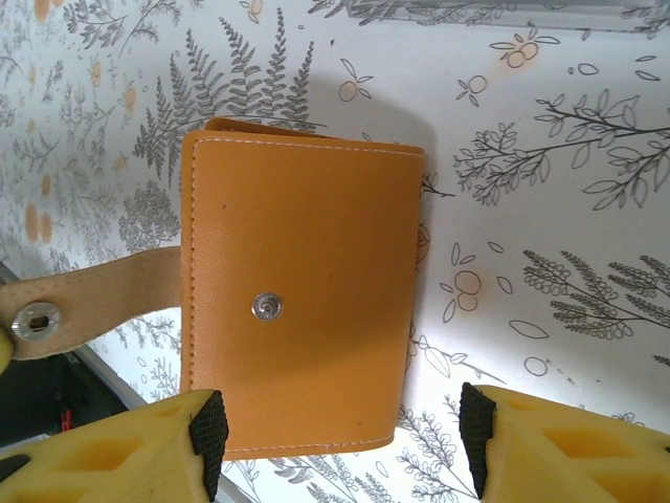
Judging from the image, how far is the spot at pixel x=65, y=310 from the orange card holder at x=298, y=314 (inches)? 2.5
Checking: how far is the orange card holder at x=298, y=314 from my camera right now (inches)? 5.1
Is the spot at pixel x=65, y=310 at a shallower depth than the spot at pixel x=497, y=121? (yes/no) yes
